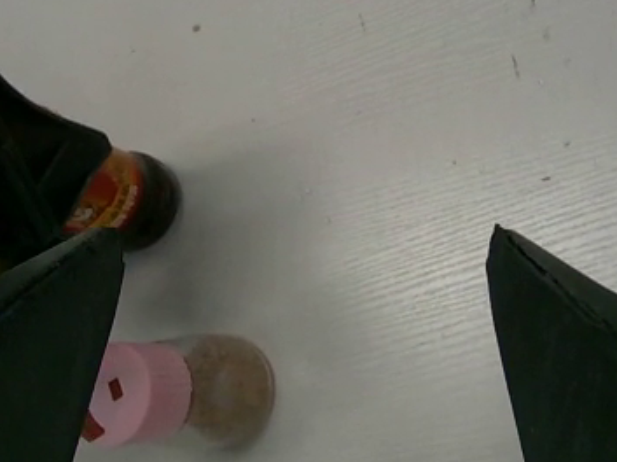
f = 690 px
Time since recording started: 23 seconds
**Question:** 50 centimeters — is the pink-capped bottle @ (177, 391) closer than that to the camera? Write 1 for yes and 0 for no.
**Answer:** 1

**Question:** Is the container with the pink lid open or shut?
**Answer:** Shut

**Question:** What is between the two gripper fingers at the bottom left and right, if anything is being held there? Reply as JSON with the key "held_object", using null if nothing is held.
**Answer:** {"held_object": null}

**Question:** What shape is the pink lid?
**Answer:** Round, like a short cylinder

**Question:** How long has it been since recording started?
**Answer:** It has been 23 seconds since recording started.

